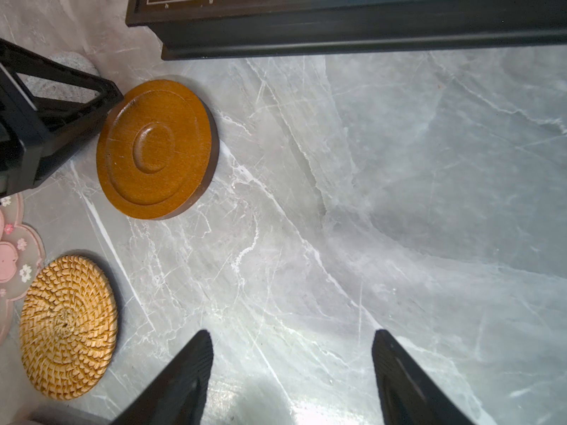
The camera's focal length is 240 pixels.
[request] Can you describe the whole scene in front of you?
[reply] I'm looking down at a grey marble-patterned surface with white veins, and most of it is clear. On the left are a smooth brown wooden disc, a round woven straw mat, a black angular object and part of something pink with small flowers. A dark frame or edge runs along the top, and the two black fingers of my gripper show at the bottom.
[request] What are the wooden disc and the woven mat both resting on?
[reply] The grey marble-patterned surface.
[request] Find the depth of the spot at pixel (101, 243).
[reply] about 21.7 centimetres
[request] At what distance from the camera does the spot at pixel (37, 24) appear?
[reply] about 26.1 centimetres
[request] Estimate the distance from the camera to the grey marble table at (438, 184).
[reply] about 15.0 centimetres
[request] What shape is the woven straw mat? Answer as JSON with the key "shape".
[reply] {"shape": "round"}
